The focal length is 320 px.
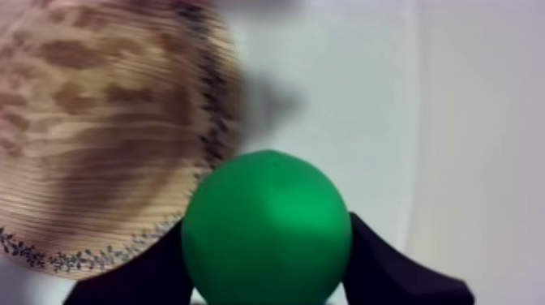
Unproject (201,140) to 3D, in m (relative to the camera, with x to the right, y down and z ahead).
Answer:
(-0.069, -0.011, 0.268)

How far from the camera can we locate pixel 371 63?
324 millimetres

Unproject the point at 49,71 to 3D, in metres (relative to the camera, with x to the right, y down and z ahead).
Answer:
(-0.194, -0.069, 0.206)

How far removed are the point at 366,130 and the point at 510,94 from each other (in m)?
0.17

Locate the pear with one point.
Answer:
(267,228)

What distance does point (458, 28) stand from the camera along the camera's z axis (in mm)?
305

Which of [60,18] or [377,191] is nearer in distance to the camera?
[60,18]

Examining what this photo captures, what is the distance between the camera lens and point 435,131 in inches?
14.41

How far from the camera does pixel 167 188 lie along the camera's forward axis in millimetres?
265

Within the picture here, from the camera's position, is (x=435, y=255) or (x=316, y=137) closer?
(x=316, y=137)

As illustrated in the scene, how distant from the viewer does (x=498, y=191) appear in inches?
11.85

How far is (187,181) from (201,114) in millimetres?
60

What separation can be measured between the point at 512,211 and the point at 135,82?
1.343 ft

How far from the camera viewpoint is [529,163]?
0.26m

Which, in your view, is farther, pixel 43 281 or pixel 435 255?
pixel 435 255

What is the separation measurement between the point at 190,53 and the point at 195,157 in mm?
89

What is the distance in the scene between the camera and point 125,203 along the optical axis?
254 millimetres

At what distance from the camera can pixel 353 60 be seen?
315mm
